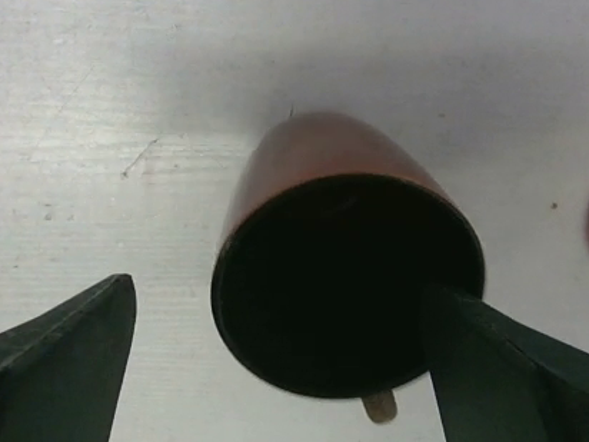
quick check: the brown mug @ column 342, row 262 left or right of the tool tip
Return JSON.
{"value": "right"}
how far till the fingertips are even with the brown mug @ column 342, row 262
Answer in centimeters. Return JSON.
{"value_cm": 3.2}
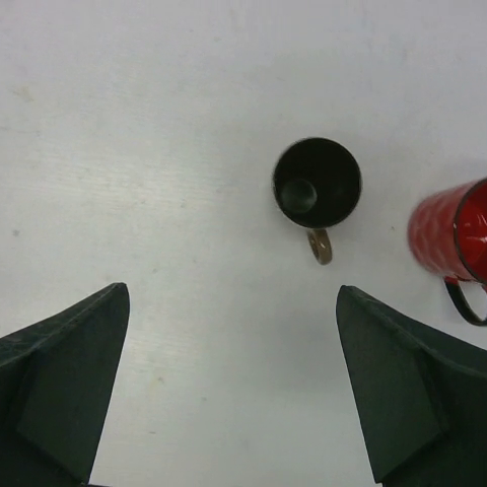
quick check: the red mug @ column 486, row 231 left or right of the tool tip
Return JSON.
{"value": "right"}
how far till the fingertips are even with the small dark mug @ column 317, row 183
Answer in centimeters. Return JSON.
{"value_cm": 19.0}
